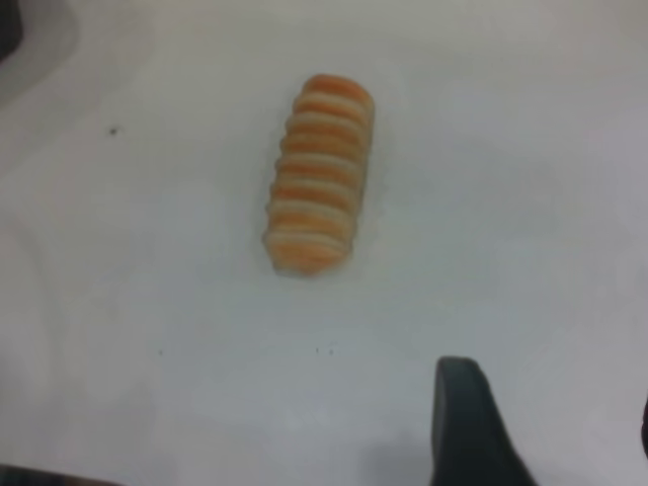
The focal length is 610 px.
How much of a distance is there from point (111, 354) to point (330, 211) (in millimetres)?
179

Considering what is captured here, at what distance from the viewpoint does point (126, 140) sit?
1.545 ft

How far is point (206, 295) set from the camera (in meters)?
0.43

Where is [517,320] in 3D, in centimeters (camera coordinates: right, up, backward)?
(13.6, -4.9, -42.2)

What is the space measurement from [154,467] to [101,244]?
0.16 meters

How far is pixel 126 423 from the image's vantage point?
16.08 inches

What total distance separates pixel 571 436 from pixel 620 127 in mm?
230

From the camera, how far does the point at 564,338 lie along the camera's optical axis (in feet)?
1.37

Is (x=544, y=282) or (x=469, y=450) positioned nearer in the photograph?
(x=469, y=450)

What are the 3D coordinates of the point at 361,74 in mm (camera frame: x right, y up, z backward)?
(34, 136, -483)

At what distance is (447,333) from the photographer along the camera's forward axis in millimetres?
420

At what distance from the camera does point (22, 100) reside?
1.586 feet

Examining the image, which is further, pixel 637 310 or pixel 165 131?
pixel 165 131

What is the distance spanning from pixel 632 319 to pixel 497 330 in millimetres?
91

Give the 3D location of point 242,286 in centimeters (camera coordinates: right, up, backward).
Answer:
(-5.4, -2.7, -43.4)

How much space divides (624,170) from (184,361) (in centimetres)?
34.2

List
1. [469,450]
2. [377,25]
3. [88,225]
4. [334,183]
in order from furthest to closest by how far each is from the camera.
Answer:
[377,25] → [88,225] → [334,183] → [469,450]

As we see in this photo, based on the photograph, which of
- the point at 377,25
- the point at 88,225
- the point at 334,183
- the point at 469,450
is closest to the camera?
the point at 469,450

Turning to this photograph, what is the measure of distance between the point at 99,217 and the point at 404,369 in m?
0.24

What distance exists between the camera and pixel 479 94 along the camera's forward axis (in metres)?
0.47

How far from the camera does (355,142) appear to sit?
423 mm

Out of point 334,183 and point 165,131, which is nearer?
point 334,183

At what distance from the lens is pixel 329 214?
0.40 m
